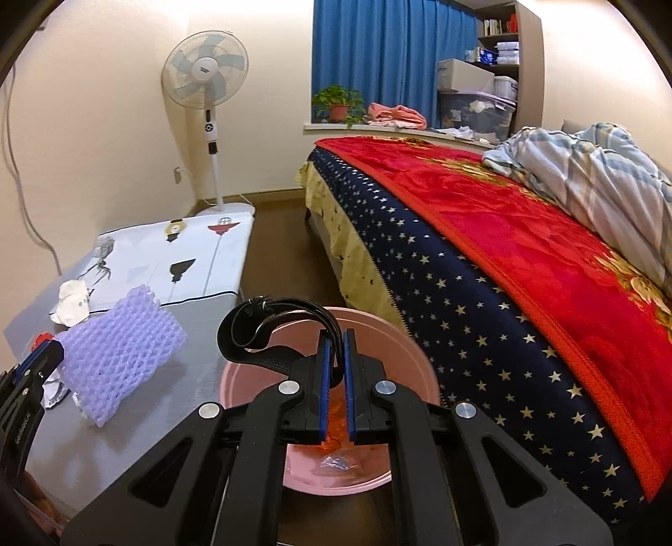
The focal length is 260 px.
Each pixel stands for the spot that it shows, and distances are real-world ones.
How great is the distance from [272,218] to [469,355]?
4.529 feet

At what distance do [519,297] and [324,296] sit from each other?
772mm

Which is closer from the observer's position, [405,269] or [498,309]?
[498,309]

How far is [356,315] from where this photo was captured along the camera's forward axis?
356mm

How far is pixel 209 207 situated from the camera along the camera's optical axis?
4.660 ft

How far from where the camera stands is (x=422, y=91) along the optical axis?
1851mm

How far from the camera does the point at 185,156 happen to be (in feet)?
3.97

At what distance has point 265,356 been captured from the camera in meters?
0.11

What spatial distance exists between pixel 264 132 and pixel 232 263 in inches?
49.75

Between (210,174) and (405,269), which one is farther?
(210,174)

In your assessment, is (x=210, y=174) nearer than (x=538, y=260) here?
No

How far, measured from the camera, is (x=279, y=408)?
68mm

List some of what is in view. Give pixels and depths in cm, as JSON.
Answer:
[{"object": "sleeve", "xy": [120, 357], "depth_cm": 15.4}, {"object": "bucket", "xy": [412, 366], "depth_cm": 30.8}]

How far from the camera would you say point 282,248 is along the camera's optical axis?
1.18 metres

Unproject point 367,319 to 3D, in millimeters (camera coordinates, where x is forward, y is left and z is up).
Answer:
(352, -44, -60)

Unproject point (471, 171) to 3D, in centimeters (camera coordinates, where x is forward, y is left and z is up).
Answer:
(58.5, -36.7, 28.0)

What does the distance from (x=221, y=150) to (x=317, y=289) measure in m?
1.07

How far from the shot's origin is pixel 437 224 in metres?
0.29
